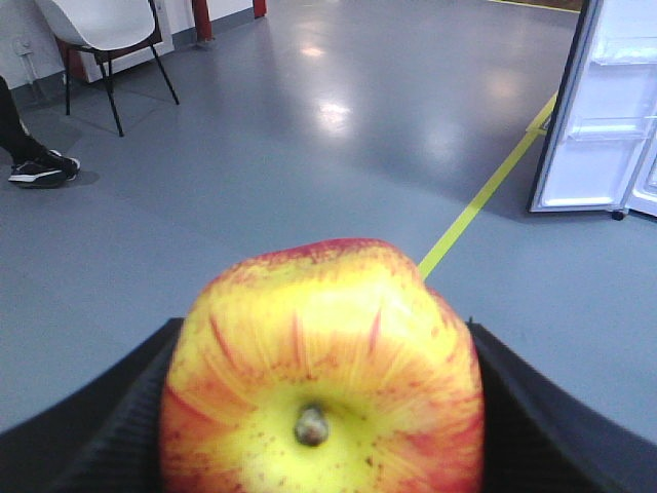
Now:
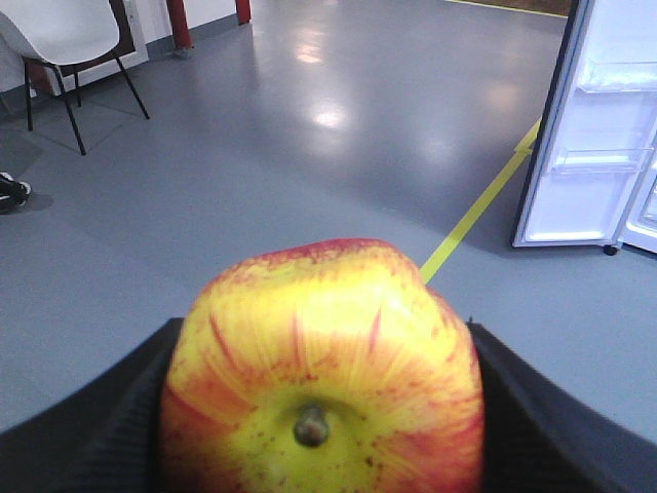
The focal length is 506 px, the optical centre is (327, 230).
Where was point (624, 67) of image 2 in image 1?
[633, 43]
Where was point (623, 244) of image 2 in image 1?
[630, 210]
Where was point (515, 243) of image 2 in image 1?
[532, 209]
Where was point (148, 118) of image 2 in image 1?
[178, 104]
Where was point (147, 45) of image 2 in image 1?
[172, 36]
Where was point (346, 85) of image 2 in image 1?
[363, 73]
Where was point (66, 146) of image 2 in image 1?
[103, 128]
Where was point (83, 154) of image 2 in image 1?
[121, 135]
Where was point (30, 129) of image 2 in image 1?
[67, 114]
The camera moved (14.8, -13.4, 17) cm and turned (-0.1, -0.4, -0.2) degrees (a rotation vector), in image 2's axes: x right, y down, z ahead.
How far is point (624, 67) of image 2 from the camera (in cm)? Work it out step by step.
Same point in image 1: (633, 43)
Lens distortion: small
Without the rotation = (633, 43) rotated by (0.1, 0.4, 0.2) degrees = (639, 42)
Shift in y = 42 - 67 = -25 px
Pixels from centre = 42 - 230 = -188 px
Depth = (focal length * move down - pixels from centre * move ahead) / shift = (506 * (-13.4) - (-188) * 17) / (-25) = (-6780.4 - (-3196)) / (-25) = -3584.4 / (-25) = 143.4 cm
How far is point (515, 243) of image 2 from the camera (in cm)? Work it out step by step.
Same point in image 1: (532, 209)
Lens distortion: small
Without the rotation = (532, 209) rotated by (0.1, 0.4, 0.2) degrees = (536, 209)
Shift in y = 209 - 243 = -34 px
Pixels from centre = 209 - 230 = -21 px
Depth = (focal length * move down - pixels from centre * move ahead) / shift = (506 * (-13.4) - (-21) * 17) / (-34) = (-6780.4 - (-357)) / (-34) = -6423.4 / (-34) = 188.9 cm
